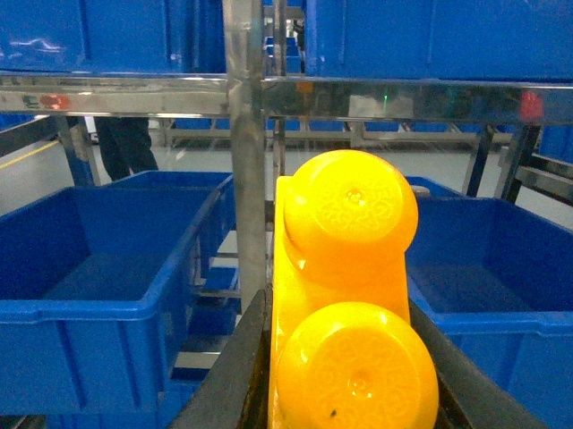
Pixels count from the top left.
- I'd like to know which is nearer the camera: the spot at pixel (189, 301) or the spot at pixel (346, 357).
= spot at pixel (346, 357)
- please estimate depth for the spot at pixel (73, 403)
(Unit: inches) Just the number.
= 16.9
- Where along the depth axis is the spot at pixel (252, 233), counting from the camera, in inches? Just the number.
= 18.6
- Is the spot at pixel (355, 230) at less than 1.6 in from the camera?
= No.
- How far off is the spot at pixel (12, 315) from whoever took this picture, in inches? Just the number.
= 14.7
